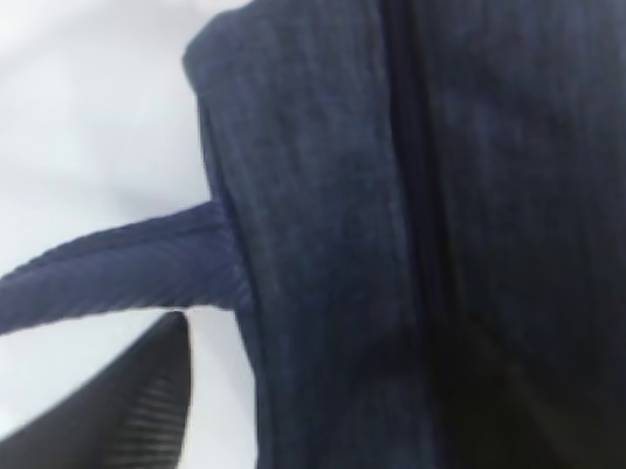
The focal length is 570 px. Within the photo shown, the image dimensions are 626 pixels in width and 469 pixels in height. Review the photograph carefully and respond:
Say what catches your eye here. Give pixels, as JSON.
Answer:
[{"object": "top zipper", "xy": [417, 172]}]

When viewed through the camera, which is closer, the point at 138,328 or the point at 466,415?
the point at 466,415

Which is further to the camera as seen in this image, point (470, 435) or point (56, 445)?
point (470, 435)

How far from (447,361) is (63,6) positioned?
252mm

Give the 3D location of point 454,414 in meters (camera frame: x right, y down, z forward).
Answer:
(0.026, 0.034, 0.111)

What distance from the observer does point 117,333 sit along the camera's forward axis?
299 mm

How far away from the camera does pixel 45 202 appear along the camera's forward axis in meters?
0.290

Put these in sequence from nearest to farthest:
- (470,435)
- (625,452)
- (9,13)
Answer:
1. (625,452)
2. (470,435)
3. (9,13)

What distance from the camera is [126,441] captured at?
83mm

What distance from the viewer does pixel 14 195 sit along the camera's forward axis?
29.0 cm

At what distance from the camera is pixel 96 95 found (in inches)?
10.91

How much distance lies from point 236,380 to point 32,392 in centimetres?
10.9

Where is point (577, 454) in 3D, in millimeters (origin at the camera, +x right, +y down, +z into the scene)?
(32, 26, 72)

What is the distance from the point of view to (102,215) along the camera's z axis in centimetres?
28.8

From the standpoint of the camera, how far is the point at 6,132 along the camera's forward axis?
0.925ft

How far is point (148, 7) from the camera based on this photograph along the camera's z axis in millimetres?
269

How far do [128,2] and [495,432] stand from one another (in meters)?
0.255
